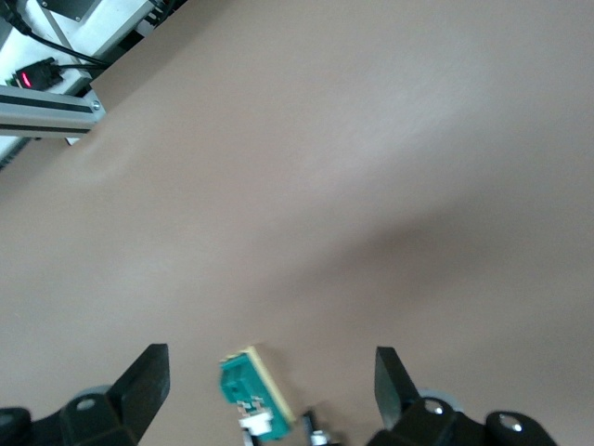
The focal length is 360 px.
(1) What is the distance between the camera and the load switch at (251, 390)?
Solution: Its depth is about 0.443 m.
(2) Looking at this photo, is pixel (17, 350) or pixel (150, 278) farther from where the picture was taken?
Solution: It would be pixel (17, 350).
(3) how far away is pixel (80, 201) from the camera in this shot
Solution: 0.504 m.
